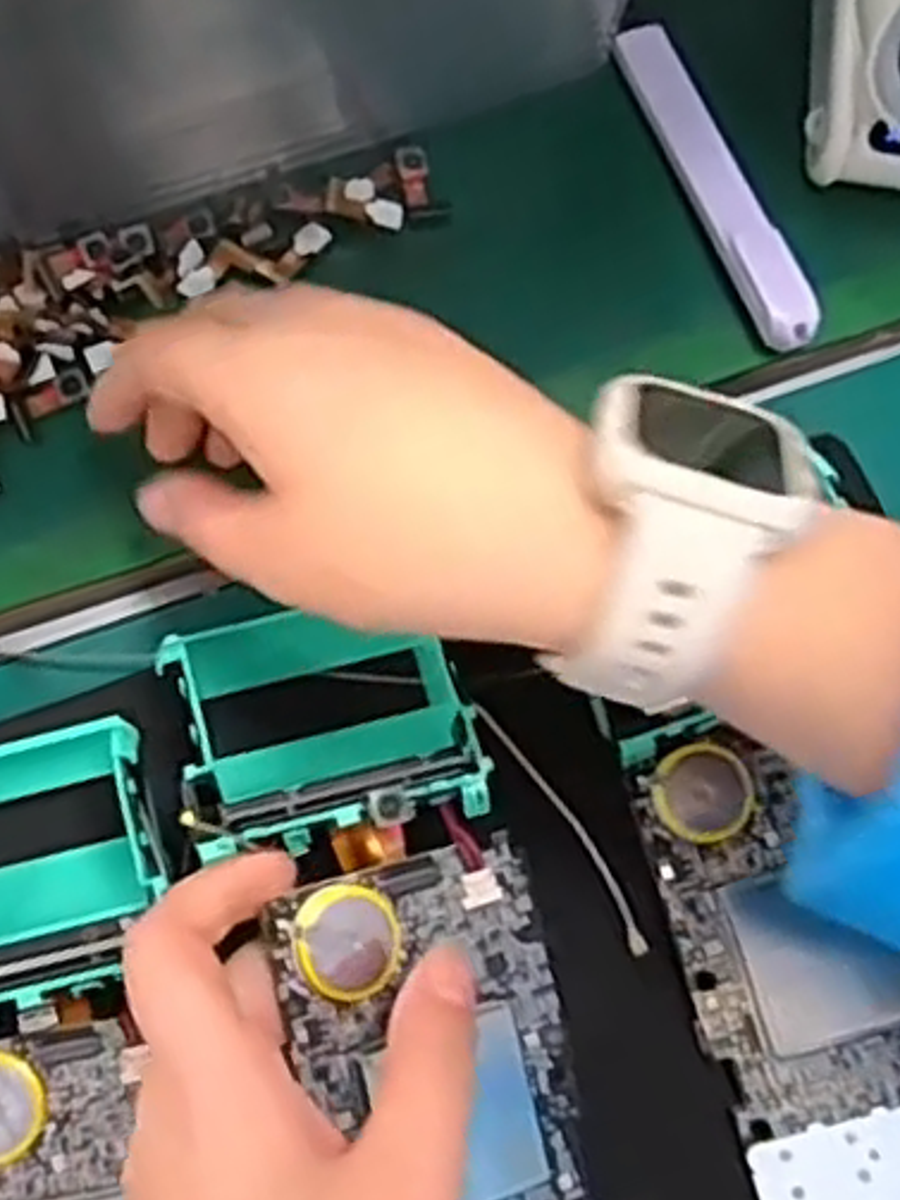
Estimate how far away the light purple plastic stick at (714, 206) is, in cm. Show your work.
Edge pixels: (638, 27), (802, 350)
True size ≈ 10.5 cm
Apparent size = √((802 − 638)² + (350 − 27)²) = 362 px
Focal length ≈ 1330 px
Distance = focal length × true size / apparent size = 1330 × 10.5 / 362 = 38.6 cm
